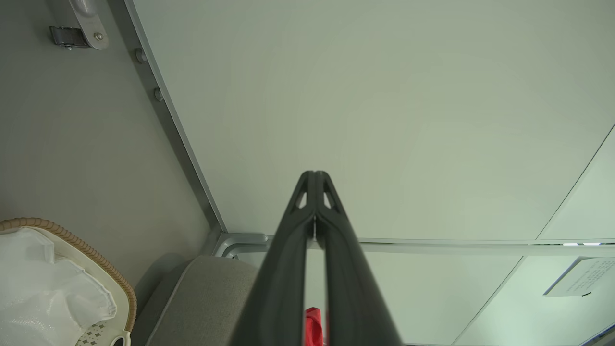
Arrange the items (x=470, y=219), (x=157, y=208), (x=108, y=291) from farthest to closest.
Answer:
(x=470, y=219), (x=157, y=208), (x=108, y=291)

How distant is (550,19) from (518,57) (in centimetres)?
8.0

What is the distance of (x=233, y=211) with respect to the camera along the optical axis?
81.9 centimetres

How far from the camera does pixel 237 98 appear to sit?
1.915 feet

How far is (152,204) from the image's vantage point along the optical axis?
0.627 m

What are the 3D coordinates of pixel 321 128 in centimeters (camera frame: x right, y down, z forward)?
(3.4, -9.6, 60.9)

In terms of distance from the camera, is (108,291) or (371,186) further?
(371,186)

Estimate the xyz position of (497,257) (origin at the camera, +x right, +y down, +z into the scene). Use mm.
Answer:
(700, 345, 836)

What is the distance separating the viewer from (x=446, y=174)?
25.43 inches

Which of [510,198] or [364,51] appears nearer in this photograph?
[364,51]

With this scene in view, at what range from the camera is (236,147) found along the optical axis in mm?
667

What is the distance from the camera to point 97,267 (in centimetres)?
34.5

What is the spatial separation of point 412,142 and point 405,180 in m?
0.128

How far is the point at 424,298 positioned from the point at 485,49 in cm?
102.6

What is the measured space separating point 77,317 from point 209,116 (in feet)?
1.586

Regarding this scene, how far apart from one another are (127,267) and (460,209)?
36.71 inches

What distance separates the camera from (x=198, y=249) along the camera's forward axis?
2.721ft

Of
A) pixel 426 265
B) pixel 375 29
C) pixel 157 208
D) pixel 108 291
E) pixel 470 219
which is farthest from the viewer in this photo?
pixel 426 265

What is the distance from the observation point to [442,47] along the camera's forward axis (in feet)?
1.534

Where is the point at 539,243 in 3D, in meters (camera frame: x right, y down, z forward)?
(0.814, 0.279, 0.784)

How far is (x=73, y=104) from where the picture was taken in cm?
43.1

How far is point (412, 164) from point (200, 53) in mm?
601
